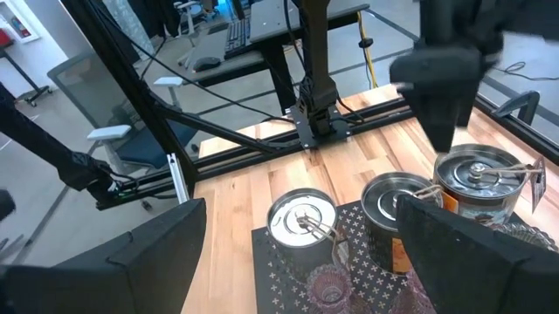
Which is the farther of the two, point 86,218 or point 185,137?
point 86,218

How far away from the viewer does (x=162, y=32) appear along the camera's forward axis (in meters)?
4.634

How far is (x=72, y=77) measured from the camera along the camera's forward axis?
162.0 cm

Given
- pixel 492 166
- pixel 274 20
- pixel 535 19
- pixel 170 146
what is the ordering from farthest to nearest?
1. pixel 274 20
2. pixel 170 146
3. pixel 492 166
4. pixel 535 19

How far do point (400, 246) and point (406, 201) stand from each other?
0.208 metres

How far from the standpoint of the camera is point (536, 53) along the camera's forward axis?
87.48 inches

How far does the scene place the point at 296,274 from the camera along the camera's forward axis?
0.324m

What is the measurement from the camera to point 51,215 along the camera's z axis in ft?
7.234

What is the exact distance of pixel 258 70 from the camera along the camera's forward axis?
120.8 cm

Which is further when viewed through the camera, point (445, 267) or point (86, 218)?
point (86, 218)

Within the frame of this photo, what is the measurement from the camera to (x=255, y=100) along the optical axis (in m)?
2.715

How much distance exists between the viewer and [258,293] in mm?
339

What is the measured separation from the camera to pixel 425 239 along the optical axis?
0.087 m

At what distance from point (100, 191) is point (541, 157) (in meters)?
0.981

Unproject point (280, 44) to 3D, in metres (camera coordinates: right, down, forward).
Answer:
(0.016, -0.445, 1.097)

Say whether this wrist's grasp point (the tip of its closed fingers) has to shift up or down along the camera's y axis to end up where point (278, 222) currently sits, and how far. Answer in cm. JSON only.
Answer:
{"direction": "down", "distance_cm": 5.0}

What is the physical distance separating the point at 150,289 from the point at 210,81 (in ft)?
4.072

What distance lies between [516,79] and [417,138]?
2.089 metres

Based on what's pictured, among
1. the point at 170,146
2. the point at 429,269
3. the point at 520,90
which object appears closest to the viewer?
the point at 429,269

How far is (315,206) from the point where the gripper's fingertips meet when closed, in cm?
19.9

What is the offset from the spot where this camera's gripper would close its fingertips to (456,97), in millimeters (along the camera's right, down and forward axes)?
(133, -68, 115)

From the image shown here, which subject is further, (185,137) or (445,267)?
(185,137)

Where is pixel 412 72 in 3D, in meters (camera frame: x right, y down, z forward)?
(0.102, -0.064, 0.211)

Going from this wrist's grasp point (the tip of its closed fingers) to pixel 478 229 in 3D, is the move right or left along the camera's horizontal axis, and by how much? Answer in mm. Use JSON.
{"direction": "right", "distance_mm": 43}

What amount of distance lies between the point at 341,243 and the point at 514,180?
172 millimetres

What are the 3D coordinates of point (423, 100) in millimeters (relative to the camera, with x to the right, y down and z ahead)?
(127, -50, 243)

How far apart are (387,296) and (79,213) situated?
245.8 centimetres
